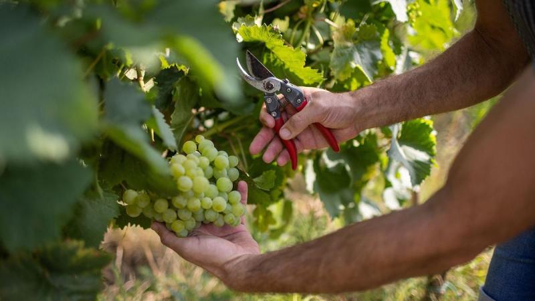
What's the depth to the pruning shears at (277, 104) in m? Close to 1.48 meters.
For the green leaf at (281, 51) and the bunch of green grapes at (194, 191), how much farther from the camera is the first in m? Looks like 0.23 meters.
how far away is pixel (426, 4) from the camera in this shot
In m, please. 1.79 meters or so.
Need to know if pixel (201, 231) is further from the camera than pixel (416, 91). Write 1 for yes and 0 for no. 0
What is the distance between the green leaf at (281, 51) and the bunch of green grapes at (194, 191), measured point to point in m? Approximately 0.33 meters.
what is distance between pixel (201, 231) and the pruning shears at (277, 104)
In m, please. They're about 0.26 meters apart.
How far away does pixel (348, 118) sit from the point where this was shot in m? Estimated at 1.51 meters.
